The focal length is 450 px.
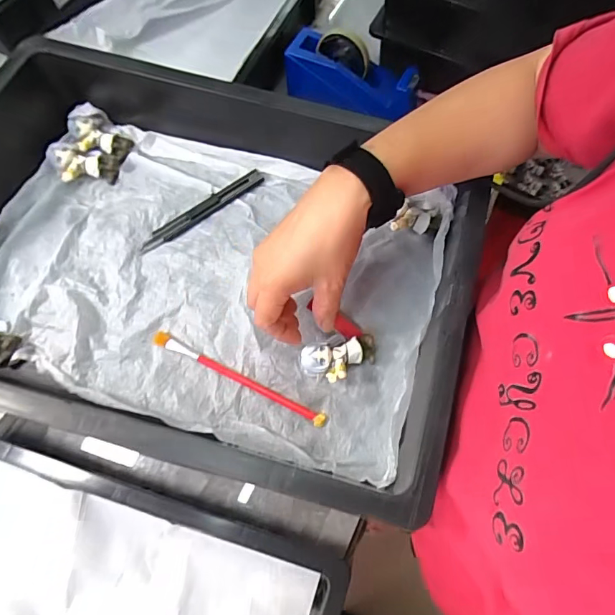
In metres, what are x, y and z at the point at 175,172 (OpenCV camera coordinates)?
(-0.129, -0.139, 0.470)

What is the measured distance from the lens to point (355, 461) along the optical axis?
362 millimetres

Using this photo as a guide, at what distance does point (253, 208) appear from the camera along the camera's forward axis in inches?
18.02

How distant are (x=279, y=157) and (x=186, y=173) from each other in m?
0.10

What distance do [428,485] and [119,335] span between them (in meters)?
0.29

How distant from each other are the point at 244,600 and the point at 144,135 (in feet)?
1.55

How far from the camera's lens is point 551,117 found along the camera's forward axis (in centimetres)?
28.9

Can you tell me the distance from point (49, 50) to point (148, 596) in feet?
1.70

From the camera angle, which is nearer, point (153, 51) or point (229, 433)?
point (229, 433)

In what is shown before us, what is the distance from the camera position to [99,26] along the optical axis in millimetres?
672

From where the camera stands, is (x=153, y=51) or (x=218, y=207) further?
(x=153, y=51)

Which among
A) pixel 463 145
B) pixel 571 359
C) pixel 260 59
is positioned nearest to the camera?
pixel 571 359

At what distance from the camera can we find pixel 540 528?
0.19 m

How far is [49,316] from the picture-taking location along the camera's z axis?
0.41 meters

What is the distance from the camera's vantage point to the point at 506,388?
24.4 centimetres

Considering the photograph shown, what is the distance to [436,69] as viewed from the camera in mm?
583

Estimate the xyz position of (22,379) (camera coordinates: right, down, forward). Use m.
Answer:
(-0.233, 0.059, 0.412)

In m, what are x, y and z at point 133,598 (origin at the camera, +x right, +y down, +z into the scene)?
(-0.159, 0.274, 0.461)

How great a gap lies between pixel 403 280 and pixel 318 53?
355mm

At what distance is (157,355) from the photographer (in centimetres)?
40.7

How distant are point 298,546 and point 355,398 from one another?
151mm

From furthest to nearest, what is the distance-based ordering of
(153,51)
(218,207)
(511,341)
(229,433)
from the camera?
1. (153,51)
2. (218,207)
3. (229,433)
4. (511,341)

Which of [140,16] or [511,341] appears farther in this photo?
[140,16]
